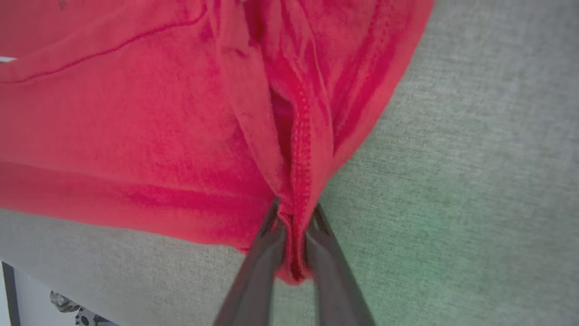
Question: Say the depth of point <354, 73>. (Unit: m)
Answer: roughly 0.087 meters

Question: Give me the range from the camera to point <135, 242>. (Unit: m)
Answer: roughly 0.131 meters

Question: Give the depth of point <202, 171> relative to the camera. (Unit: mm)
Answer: roughly 107 millimeters

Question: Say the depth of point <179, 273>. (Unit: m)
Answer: roughly 0.129 meters

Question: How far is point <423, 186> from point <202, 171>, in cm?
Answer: roughly 9.7 centimeters

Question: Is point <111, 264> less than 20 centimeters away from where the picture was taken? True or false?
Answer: true

